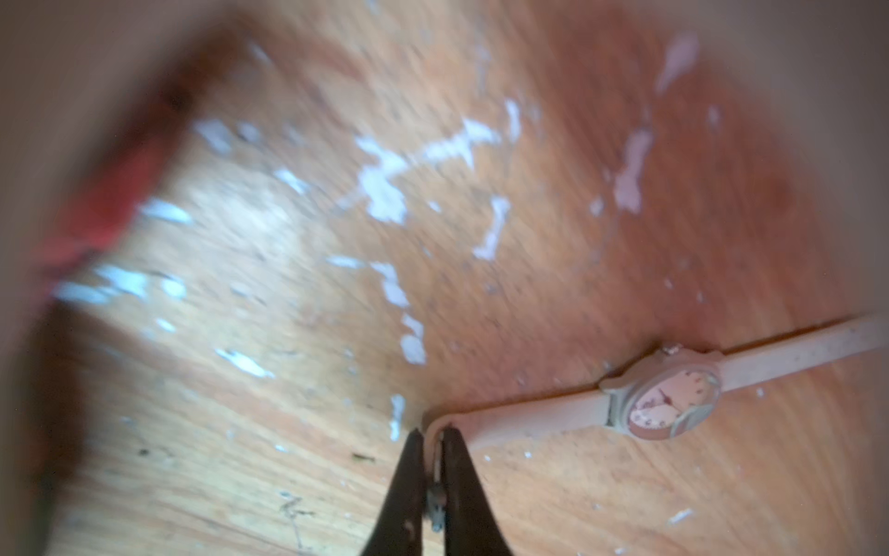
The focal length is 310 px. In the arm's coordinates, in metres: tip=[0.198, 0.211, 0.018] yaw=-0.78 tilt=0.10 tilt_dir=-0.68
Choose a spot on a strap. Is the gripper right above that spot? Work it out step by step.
Strap: pixel (751, 363)
Going straight down, the gripper lands at: (437, 448)
Offset right in the picture ~ 0.098 m
Offset up in the picture ~ 0.021 m
Picture right, in the arm's axes = (cos(yaw), sin(yaw)) = (cos(-0.78), sin(-0.78)) = (0.711, -0.703)
Picture up, in the arm's axes = (-sin(yaw), cos(yaw)) = (0.703, 0.711)
Move = offset right * picture right + offset up * picture up = 0.098 * (0.711, -0.703) + 0.021 * (0.703, 0.711) = (0.084, -0.054) m
New position = tip + move = (0.198, 0.211) + (0.084, -0.054) = (0.282, 0.157) m
Distance to move = sqrt(0.084**2 + (-0.054)**2) = 0.100 m
Lined up (within 0.02 m)? 0.100 >= 0.02, so no
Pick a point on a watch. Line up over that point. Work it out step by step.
Watch: pixel (662, 398)
Going straight down, the gripper lands at: (437, 448)
Offset right in the picture ~ 0.069 m
Offset up in the picture ~ 0.014 m
Picture right, in the arm's axes = (cos(yaw), sin(yaw)) = (cos(-0.78), sin(-0.78)) = (0.711, -0.703)
Picture up, in the arm's axes = (-sin(yaw), cos(yaw)) = (0.703, 0.711)
Move = offset right * picture right + offset up * picture up = 0.069 * (0.711, -0.703) + 0.014 * (0.703, 0.711) = (0.059, -0.039) m
New position = tip + move = (0.198, 0.211) + (0.059, -0.039) = (0.257, 0.172) m
Distance to move = sqrt(0.059**2 + (-0.039)**2) = 0.071 m
Already lined up (within 0.02 m)? 0.071 >= 0.02, so no
